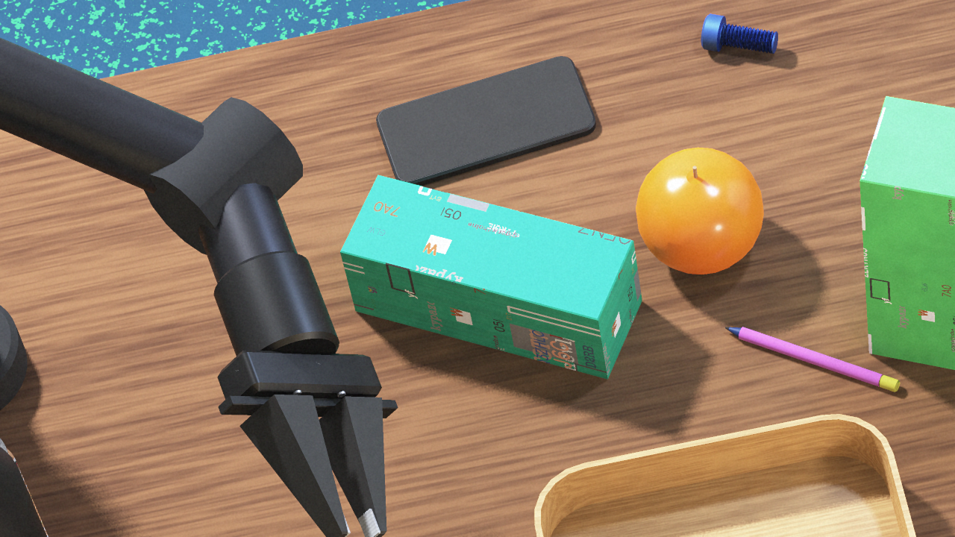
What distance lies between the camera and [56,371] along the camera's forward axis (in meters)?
2.42

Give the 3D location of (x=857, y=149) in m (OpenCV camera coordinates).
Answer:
(0.255, -0.080, 2.443)

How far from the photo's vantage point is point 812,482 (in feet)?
7.54

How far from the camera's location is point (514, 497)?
7.614 ft

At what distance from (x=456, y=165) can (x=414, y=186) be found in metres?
0.09

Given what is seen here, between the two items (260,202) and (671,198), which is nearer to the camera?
(260,202)

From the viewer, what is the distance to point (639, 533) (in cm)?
229.1

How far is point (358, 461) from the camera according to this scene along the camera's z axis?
2109mm

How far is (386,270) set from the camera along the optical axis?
2356mm

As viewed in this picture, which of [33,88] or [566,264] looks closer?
[33,88]

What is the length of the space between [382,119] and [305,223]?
9.4cm

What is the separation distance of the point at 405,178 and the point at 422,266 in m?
0.13

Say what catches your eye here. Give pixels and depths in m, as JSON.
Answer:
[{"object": "box", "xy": [492, 276], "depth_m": 2.333}, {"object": "pen", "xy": [815, 358], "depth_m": 2.344}]

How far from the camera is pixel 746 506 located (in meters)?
2.29

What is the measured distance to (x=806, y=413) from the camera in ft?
7.64

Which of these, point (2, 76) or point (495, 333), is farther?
point (495, 333)

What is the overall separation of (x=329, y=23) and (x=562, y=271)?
1342 mm

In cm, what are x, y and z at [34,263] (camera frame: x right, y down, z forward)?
(-30.1, -0.3, 247.0)
